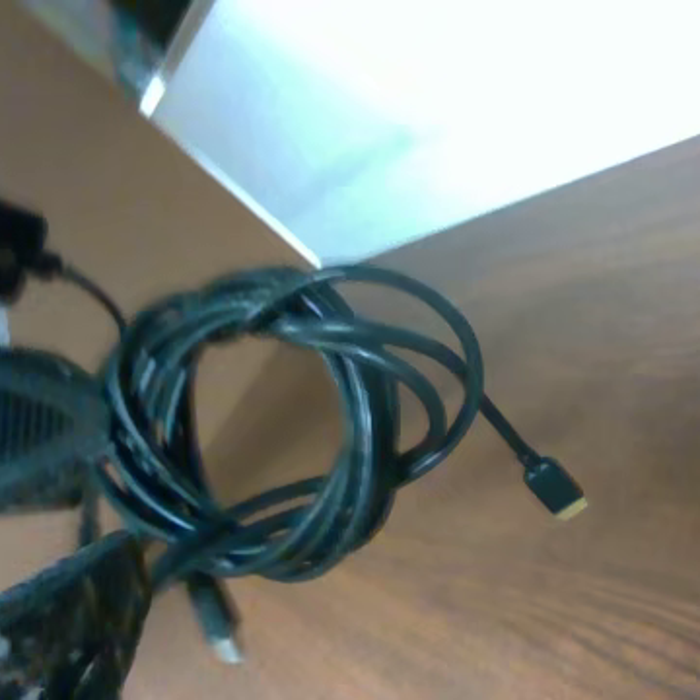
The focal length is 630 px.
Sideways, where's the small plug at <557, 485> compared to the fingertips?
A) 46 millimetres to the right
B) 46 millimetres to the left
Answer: A) 46 millimetres to the right
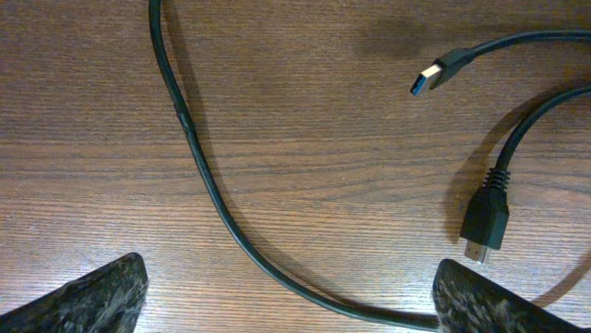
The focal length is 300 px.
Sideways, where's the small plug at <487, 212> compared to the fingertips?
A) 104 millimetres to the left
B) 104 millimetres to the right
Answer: B) 104 millimetres to the right
